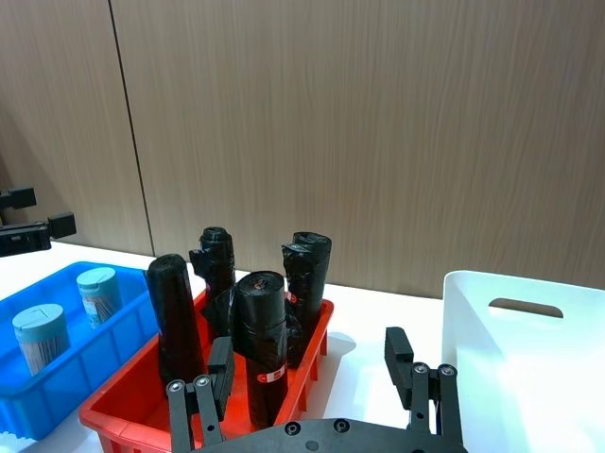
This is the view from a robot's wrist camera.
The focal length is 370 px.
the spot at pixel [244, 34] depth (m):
0.56
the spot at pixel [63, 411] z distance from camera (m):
0.39
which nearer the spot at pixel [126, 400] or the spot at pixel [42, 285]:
spot at pixel [126, 400]
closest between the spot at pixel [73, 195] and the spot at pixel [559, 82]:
spot at pixel [559, 82]
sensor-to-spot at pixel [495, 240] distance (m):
0.55
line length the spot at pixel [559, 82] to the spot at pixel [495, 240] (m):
0.22
